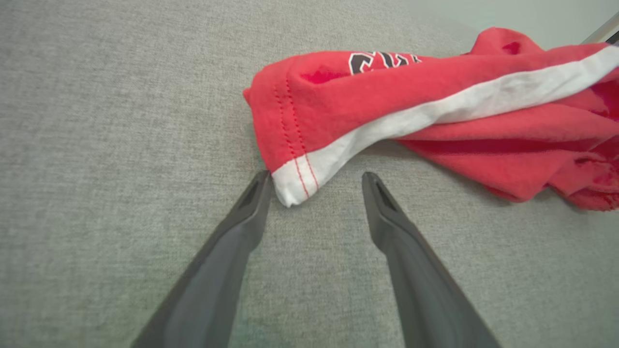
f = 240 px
Need depth of the point at (424, 148) from the camera.
A) 0.018 m
B) 0.035 m
C) 0.141 m
D) 0.070 m

C

What is the depth value of the point at (169, 232)?
A) 0.364 m
B) 0.181 m
C) 0.090 m
D) 0.045 m

C

Compare the depth of the point at (507, 155) and the point at (82, 49); which is closer to the camera?
A) the point at (507, 155)
B) the point at (82, 49)

B

For this photo, is the point at (525, 319) or the point at (431, 300) closer to the camera?
A) the point at (431, 300)
B) the point at (525, 319)

A

Estimate how far from the lens the point at (182, 289) is.
A) 0.057 m
B) 0.028 m

A

